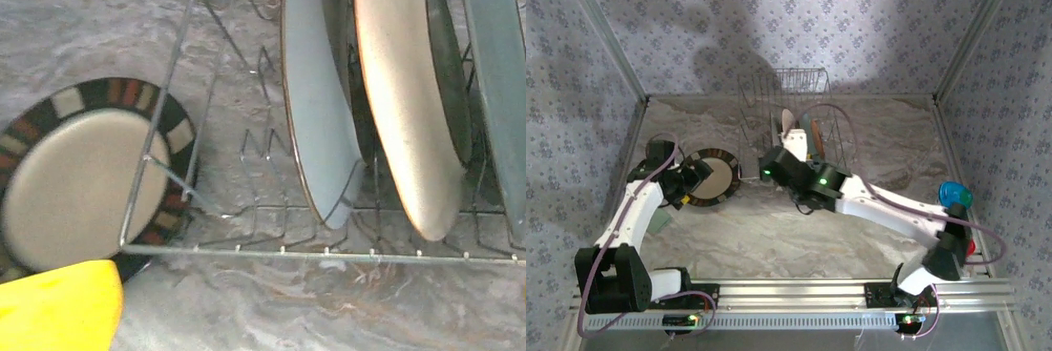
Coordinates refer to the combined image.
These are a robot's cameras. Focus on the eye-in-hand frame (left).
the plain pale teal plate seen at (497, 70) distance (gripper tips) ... 14 centimetres.
